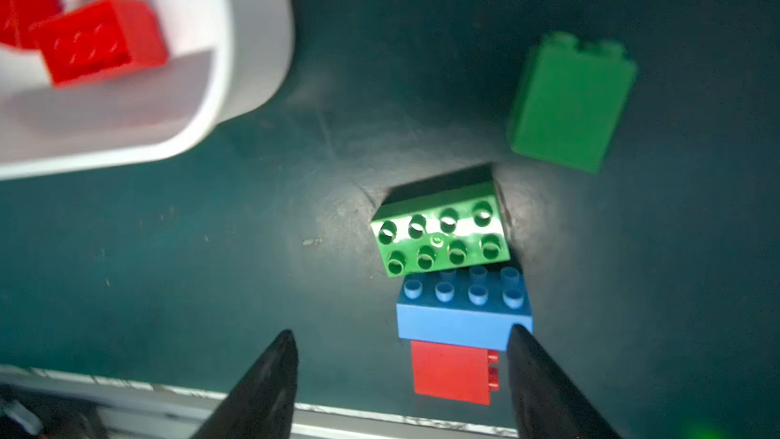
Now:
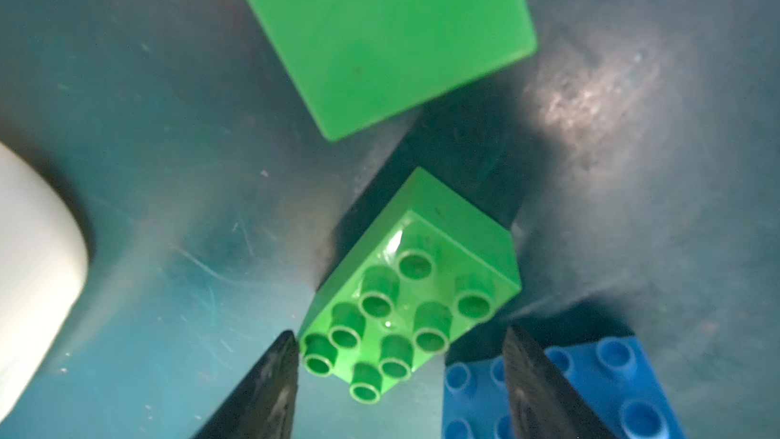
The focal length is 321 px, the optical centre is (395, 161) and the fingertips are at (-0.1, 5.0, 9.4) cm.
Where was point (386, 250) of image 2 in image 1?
[468, 207]
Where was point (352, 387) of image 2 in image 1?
[390, 261]
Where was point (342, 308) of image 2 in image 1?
[419, 217]
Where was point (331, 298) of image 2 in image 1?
[419, 213]
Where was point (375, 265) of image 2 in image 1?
[453, 209]
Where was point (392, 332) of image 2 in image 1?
[435, 248]
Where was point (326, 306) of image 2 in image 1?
[413, 215]
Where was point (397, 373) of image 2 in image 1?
[424, 266]
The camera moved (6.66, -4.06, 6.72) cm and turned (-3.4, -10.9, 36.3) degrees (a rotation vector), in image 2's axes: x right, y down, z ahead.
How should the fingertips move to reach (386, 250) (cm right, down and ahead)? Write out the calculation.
Match in image 1: (468, 207)
Lens distortion: small
With the camera's turn undone = (468, 207) rotated by (3.4, 10.9, -36.3) degrees = (540, 116)
Disparity in x = 540 − 386 = 154 px
Pixels from centre = 540 − 395 = 145 px
Depth = (focal length × move right − pixels from centre × move ahead) ÷ disparity = (321 × 6.66 − 145 × 6.72) ÷ 154 = (2137.86 − 974.4) ÷ 154 = 1163.46 ÷ 154 = 7.6 cm
Right of the camera = (x − centre x) × depth ÷ focal length = (386 − 395) × 7.6 ÷ 321 = -0.2 cm
Down from the camera = (y − centre y) × depth ÷ focal length = (250 − 161) × 7.6 ÷ 321 = 2.1 cm
Offset = (right, down, depth) − fingertips = (-0.2, 2.1, 7.6) − (-0.1, 5.0, 9.4) = (-0.1, -2.9, -1.8) cm
Would the fingertips close on that exact spot? no
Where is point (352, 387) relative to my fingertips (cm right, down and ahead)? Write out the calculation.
Match in image 1: (390, 261)
Lens distortion: small
With the camera's turn undone = (390, 261) rotated by (3.4, 10.9, -36.3) degrees = (503, 209)
Disparity in y = 209 − 387 = -178 px
Pixels from centre = 209 − 161 = 48 px
Depth = (focal length × move down − pixels from centre × move ahead) ÷ disparity = (321 × (-4.06) − 48 × 6.72) ÷ (-178) = (-1303.26 − 322.56) ÷ (-178) = -1625.82 ÷ (-178) = 9.1 cm
Right of the camera ≈ -1.2 cm
Down from the camera ≈ 6.0 cm
Offset = (right, down, depth) − fingertips = (-1.2, 6.0, 9.1) − (-0.1, 5.0, 9.4) = (-1.1, 1.0, -0.3) cm
Would the fingertips close on that exact spot? yes
